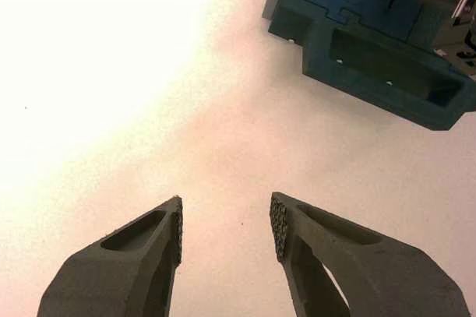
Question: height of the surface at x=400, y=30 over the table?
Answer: Its height is 8.5 cm.

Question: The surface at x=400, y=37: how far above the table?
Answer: It's 8.5 cm up.

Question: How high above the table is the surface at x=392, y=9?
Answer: Its height is 8.5 cm.

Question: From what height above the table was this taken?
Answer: It's 35.3 cm up.

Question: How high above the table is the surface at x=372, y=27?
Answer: Its height is 8.5 cm.

